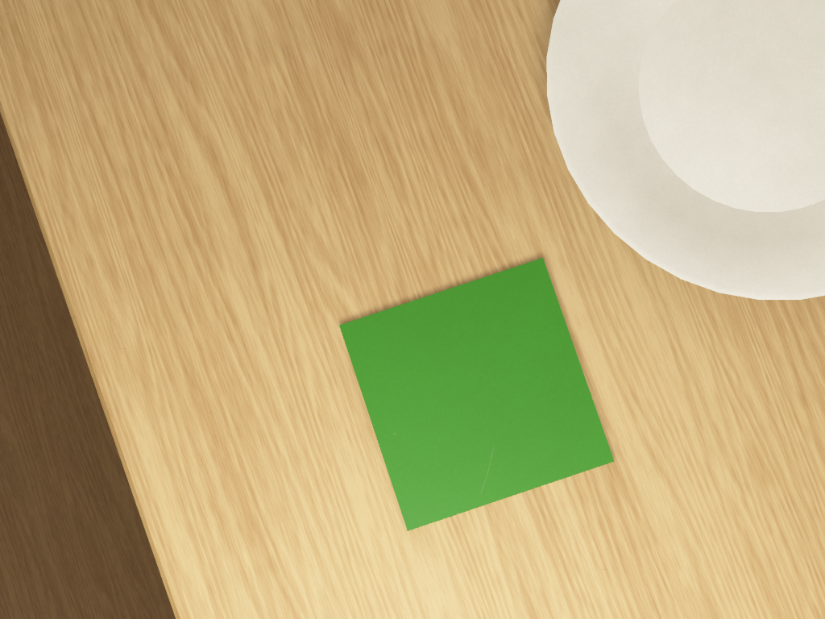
Looking through the camera, the tile seen at (475, 394) is about 81.5 cm away.
Measured from the camera, the surface at (480, 130) is 83.6 cm away.
Looking through the camera, the surface at (714, 39) is about 83.7 cm away.
The actual distance between the tile seen at (475, 394) and the surface at (574, 57) is close to 15.4 cm.
The distance between the lens and the surface at (642, 227) is 80.9 cm.
